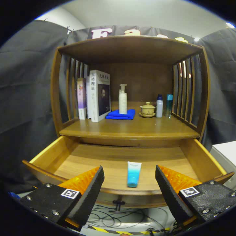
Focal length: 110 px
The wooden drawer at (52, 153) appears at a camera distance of 0.291 meters.
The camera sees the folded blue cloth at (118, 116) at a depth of 0.524 meters.
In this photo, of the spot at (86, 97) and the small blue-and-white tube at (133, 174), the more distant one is the spot at (86, 97).
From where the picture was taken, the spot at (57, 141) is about 0.329 meters away.
